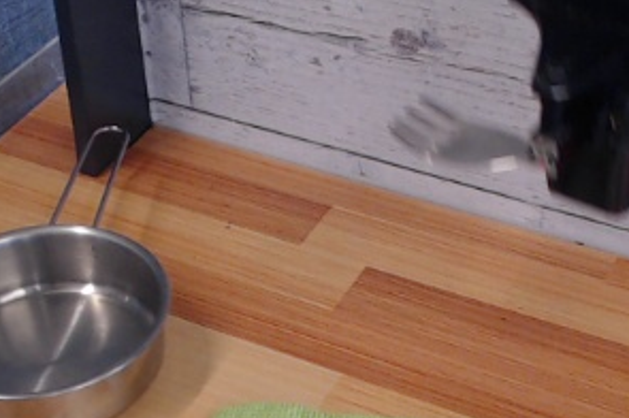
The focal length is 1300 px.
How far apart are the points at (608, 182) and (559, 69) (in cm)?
4.9
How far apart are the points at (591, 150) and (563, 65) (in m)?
0.036
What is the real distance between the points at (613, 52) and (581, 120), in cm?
2.1
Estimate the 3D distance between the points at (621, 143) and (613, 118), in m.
0.009
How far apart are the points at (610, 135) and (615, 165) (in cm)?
1.1
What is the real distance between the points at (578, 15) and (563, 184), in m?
0.059
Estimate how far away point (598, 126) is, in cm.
37.7
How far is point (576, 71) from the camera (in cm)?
35.4
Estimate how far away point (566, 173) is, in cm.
40.9
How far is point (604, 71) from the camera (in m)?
0.354
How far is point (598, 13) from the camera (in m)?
0.367
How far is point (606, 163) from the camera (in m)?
0.396
